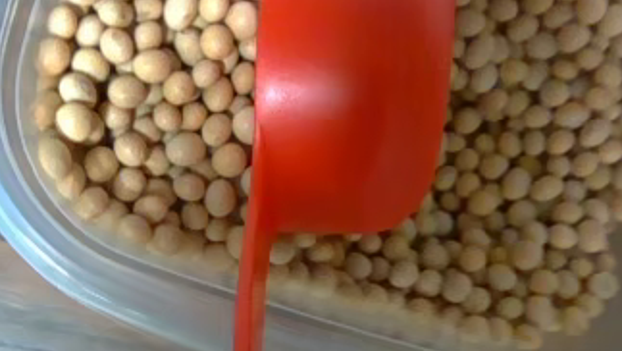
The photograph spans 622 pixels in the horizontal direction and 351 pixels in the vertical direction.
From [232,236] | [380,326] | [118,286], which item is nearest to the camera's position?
[118,286]

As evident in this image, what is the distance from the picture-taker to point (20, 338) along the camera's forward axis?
0.525 feet

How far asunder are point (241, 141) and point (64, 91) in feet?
0.11

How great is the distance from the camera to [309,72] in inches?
3.97

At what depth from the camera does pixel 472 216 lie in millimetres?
158

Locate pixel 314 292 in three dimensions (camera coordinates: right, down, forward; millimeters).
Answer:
(0, 26, 139)

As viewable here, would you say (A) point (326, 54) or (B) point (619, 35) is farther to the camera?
(B) point (619, 35)

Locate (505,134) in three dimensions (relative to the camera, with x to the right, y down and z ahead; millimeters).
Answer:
(47, -10, 162)

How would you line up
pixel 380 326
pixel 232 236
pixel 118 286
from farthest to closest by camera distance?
pixel 380 326
pixel 232 236
pixel 118 286

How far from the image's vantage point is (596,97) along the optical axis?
0.510ft

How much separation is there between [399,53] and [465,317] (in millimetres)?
70

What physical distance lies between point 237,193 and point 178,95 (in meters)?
0.02

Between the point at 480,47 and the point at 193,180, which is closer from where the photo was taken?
the point at 193,180

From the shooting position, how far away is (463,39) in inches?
6.05

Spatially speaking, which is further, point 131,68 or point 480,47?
point 480,47

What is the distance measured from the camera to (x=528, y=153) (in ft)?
0.53

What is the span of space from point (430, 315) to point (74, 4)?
3.99 inches

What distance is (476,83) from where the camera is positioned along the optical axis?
0.16 metres

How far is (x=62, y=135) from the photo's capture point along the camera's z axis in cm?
10.8

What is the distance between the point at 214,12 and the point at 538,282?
3.78 inches

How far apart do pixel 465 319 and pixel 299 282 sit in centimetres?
3.9

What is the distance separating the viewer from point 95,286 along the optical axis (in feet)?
0.32

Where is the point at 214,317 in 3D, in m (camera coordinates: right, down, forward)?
(-0.017, 0.025, 0.107)
